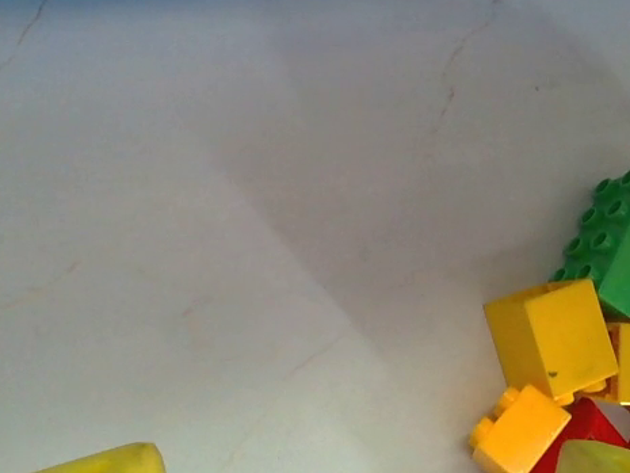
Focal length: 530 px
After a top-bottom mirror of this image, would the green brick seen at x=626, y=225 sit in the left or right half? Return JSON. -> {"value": "right"}
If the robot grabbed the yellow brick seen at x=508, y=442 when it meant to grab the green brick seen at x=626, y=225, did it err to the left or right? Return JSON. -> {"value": "left"}
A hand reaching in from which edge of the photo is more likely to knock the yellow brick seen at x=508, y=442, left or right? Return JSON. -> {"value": "right"}
